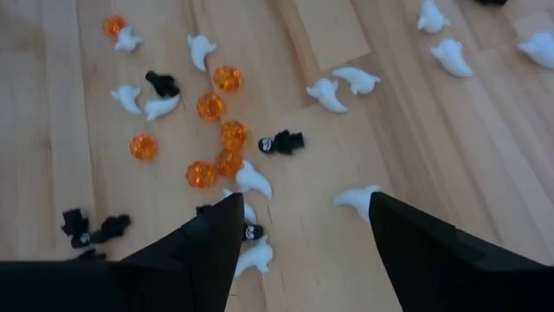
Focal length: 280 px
[INFO] the small white ghost near (447,52) up/down offset (gripper frame): up by 6 cm
[INFO] range to the orange pumpkin trinket near (228,77) from gripper tips: 16 cm
[INFO] the small white ghost near (447,52) L/R: right
